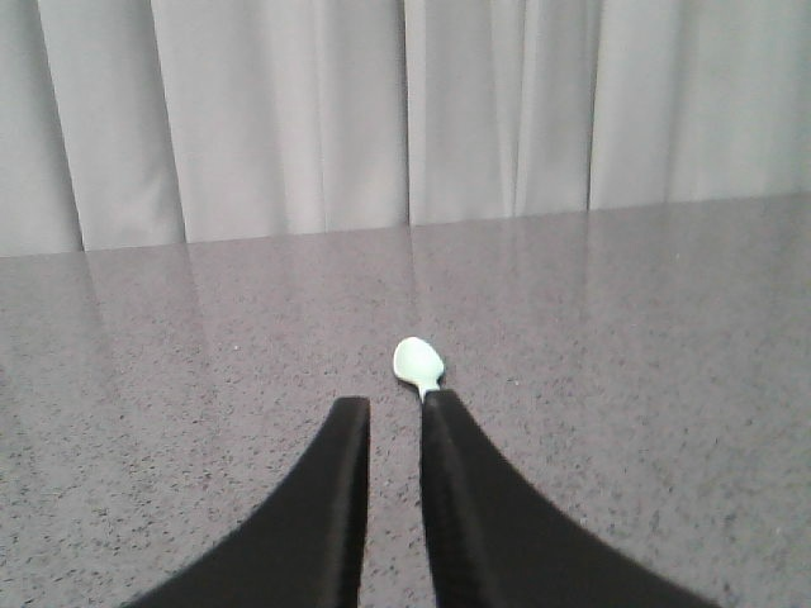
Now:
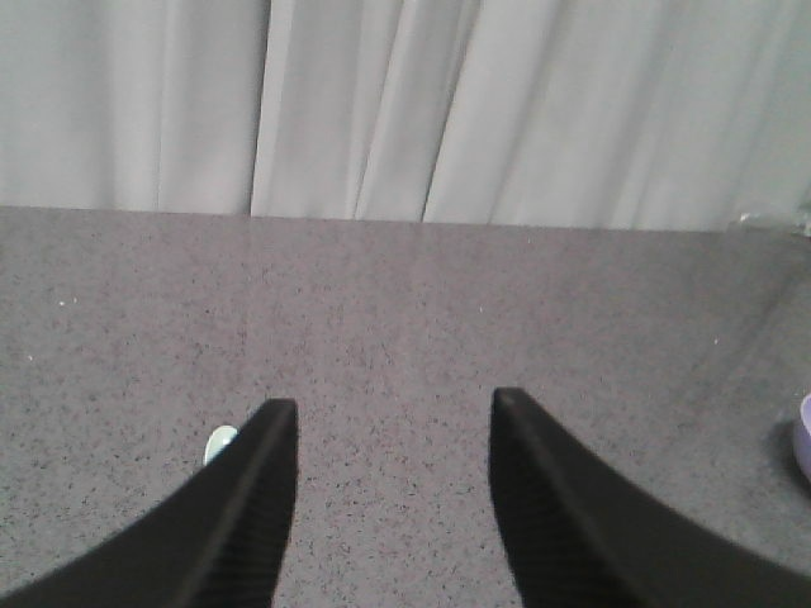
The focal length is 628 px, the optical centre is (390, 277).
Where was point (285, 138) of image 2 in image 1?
[434, 138]
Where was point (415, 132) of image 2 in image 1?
[563, 111]
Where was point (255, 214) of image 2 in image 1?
[415, 223]
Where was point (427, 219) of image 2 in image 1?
[594, 206]
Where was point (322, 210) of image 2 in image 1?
[481, 212]
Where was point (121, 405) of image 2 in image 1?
[306, 340]
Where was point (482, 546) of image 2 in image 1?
[750, 417]
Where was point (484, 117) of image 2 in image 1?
[635, 80]
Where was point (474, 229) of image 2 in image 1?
[650, 206]
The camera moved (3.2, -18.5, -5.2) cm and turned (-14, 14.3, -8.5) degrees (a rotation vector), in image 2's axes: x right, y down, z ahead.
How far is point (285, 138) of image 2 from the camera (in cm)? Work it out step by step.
In image 1: (434, 138)
Lens distortion: small
With the camera's turn undone = (434, 138) rotated by (14, -14.3, 8.5) degrees = (307, -42)
Parallax in y = -42 − 138 = -180 px
Pixels from centre = -42 − 277 = -319 px
Depth = (focal length × move down − pixels from centre × move ahead) / parallax = (628 × (-18.5) − (-319) × (-5.2)) / (-180) = (-11618 − 1658.8) / (-180) = -13276.8 / (-180) = 73.8 cm
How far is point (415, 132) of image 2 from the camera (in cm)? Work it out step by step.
In image 1: (563, 111)
Lens distortion: small
With the camera's turn undone = (563, 111) rotated by (14, -14.3, 8.5) degrees = (446, -38)
Parallax in y = -38 − 132 = -170 px
Pixels from centre = -38 − 277 = -315 px
Depth = (focal length × move down − pixels from centre × move ahead) / parallax = (628 × (-18.5) − (-315) × (-5.2)) / (-170) = (-11618 − 1638) / (-170) = -13256 / (-170) = 78.0 cm
